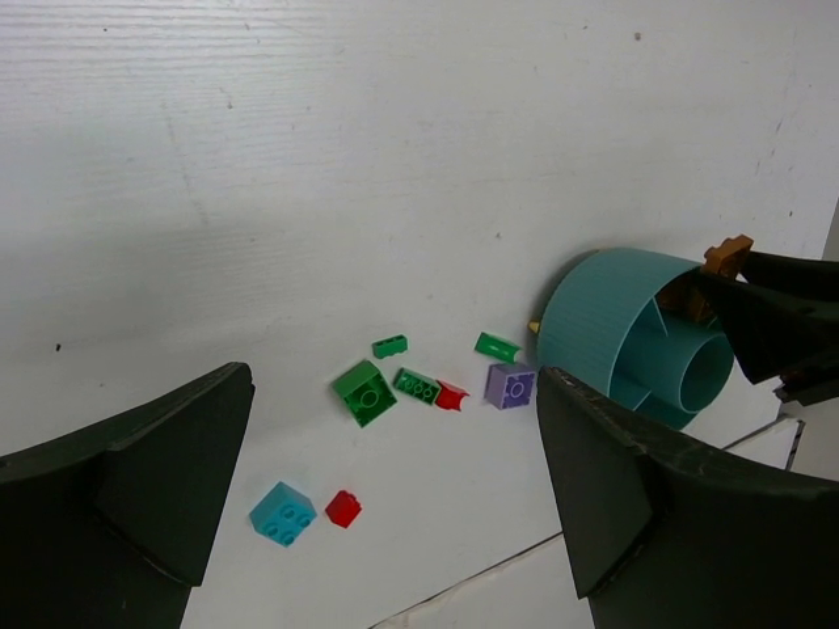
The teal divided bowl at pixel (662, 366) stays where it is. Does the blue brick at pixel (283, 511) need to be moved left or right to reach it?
right
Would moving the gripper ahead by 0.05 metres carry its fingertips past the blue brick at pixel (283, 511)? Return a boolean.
true
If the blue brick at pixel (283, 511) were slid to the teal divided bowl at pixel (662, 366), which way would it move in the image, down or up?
up
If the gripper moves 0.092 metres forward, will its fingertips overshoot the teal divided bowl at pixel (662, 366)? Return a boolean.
false
